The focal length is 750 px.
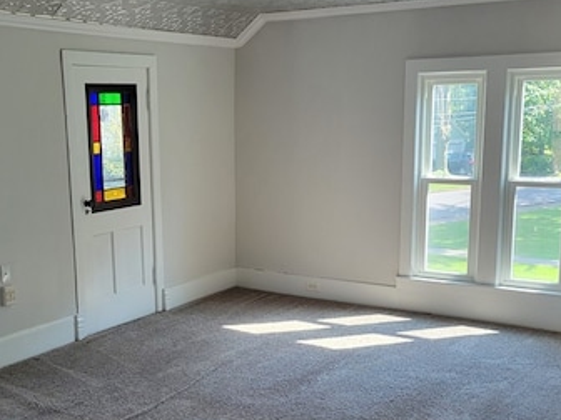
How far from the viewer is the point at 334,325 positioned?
18.8 ft

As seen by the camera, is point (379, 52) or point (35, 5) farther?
point (379, 52)

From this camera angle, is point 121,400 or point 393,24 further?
point 393,24

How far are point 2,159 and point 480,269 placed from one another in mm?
3525

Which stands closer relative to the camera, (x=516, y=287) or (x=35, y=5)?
(x=35, y=5)

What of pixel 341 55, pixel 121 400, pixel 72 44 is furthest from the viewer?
pixel 341 55

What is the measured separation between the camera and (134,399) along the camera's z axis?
4242 mm

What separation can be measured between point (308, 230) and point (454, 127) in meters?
1.52

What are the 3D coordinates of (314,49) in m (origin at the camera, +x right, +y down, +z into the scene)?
(0.27, -1.30, 6.30)

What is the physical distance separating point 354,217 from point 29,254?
8.75 feet

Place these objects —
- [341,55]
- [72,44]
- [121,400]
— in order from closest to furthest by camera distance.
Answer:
[121,400]
[72,44]
[341,55]

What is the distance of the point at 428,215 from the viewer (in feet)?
19.8

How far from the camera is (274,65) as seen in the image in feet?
21.4

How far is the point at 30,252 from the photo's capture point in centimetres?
494

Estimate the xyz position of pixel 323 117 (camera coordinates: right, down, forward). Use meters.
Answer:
(0.35, -0.76, 6.34)

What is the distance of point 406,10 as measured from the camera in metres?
5.86

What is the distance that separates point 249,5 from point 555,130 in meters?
2.40

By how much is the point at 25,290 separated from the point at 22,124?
3.56 feet

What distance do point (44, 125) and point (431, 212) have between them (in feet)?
9.80

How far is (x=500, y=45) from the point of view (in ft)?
18.2

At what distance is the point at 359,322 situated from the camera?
5.81 meters

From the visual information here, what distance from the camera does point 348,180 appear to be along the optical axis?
629 cm

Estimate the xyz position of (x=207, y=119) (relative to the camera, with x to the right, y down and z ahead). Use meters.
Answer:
(-0.62, -0.77, 6.50)
